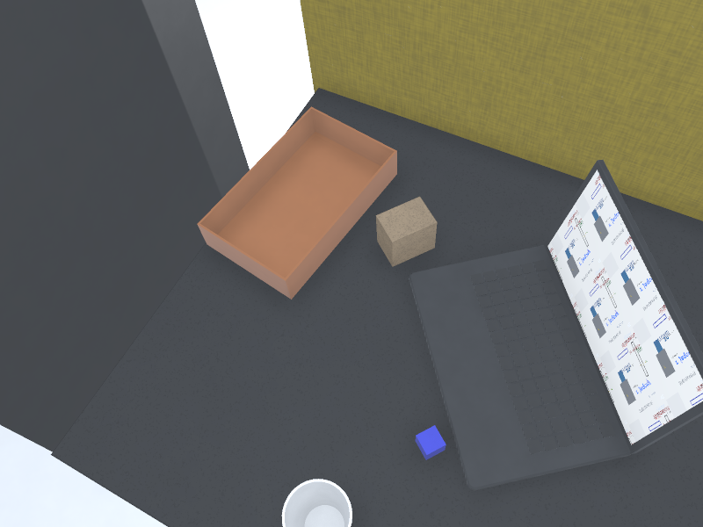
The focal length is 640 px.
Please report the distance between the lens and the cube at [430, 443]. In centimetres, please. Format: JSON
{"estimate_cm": 80.8}
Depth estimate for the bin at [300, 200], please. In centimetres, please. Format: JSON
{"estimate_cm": 103.6}
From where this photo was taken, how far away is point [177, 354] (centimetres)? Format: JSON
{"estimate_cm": 92.0}
